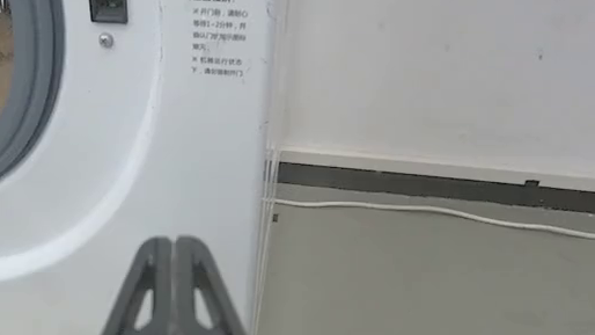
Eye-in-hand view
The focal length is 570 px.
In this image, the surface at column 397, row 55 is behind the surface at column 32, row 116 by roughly 20 in.
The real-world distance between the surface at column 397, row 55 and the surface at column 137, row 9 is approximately 24 in.
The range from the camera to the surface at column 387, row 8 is 33 in.
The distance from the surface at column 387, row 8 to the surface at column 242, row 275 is 22 in.
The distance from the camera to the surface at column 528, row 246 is 37 in.
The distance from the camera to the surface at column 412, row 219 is 38 in.
